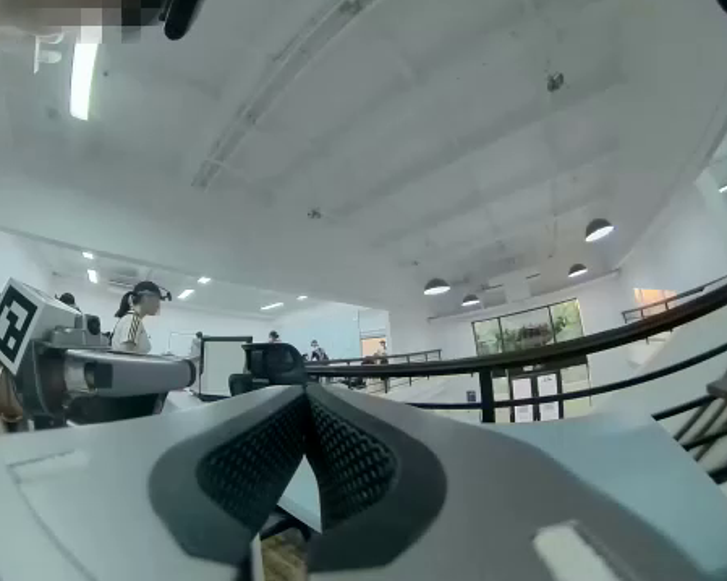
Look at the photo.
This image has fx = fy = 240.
<question>The spot at pixel x=198, y=295 is how far from the camera?
a: 10.31m b: 5.18m</question>
<answer>b</answer>
<question>which is nearer, the spot at pixel x=153, y=384 or the spot at pixel x=136, y=188
a: the spot at pixel x=136, y=188 b: the spot at pixel x=153, y=384</question>
<answer>b</answer>
<question>which is deeper the spot at pixel x=188, y=182 or the spot at pixel x=305, y=305
a: the spot at pixel x=305, y=305 b: the spot at pixel x=188, y=182</question>
<answer>a</answer>
